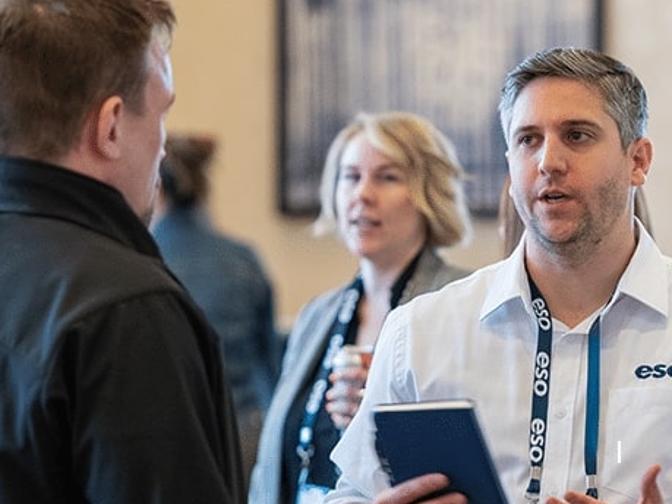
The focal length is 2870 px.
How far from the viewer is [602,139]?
4.57m

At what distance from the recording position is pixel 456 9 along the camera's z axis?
1174cm

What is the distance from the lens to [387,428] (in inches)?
152

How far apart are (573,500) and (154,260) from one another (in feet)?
2.16

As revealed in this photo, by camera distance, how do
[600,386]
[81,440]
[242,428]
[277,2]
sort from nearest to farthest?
[81,440], [600,386], [242,428], [277,2]

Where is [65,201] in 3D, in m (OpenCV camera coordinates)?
(-0.35, -0.07, 3.70)

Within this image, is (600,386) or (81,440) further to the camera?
(600,386)

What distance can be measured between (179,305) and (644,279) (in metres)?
1.16

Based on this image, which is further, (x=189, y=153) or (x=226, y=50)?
(x=226, y=50)

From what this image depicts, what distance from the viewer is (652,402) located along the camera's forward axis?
433 cm

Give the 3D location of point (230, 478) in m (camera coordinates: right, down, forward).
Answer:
(-0.13, 0.29, 3.63)

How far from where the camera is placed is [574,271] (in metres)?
4.57

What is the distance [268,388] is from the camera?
997cm

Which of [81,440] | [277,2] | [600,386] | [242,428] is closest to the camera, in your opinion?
[81,440]

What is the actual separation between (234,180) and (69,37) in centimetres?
869

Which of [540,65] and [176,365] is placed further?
[540,65]

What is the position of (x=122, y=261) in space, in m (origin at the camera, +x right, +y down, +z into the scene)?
(-0.27, 0.01, 3.56)

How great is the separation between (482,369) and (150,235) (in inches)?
35.7

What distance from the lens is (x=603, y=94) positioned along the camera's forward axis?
459 centimetres

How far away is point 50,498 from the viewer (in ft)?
11.3

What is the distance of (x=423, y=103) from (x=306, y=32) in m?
0.70

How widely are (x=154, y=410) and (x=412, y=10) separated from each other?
28.1ft

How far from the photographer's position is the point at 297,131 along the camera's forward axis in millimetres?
12258
